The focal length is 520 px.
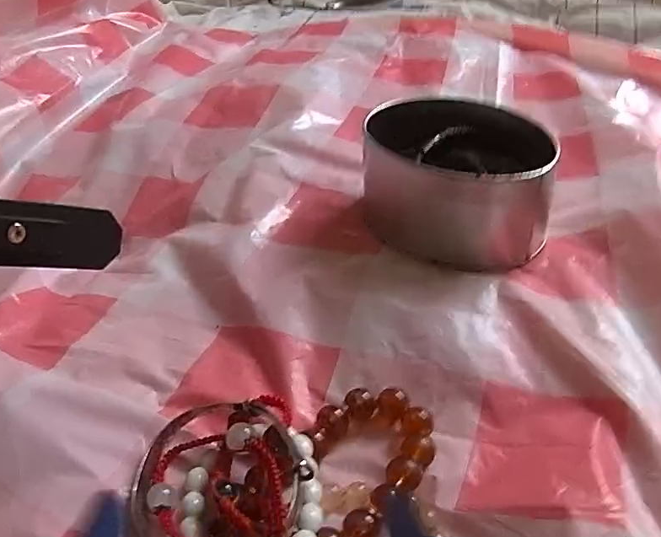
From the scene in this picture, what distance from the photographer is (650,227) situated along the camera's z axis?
0.22 m

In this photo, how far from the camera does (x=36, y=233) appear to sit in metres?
0.12

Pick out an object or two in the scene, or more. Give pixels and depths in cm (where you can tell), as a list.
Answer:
- amber bead bracelet (388, 449)
- round metal tin (459, 188): 21.2 cm

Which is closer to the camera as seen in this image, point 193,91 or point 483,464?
point 483,464

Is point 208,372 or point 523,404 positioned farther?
point 208,372

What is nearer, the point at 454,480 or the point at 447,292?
the point at 454,480

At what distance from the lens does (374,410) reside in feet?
0.59

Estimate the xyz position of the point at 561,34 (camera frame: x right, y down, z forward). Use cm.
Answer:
(22.8, -23.6, 43.5)

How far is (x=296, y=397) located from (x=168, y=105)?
28.7 centimetres

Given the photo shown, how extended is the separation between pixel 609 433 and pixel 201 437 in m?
0.14

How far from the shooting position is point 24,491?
141mm

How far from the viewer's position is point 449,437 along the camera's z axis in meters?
0.17

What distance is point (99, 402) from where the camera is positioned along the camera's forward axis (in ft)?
0.59

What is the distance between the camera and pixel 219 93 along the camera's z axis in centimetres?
38.2

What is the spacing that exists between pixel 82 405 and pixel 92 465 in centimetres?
3.0

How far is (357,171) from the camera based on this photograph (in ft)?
0.98

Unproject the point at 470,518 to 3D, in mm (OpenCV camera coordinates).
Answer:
(45, 74, 142)

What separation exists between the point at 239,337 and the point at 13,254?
109 mm
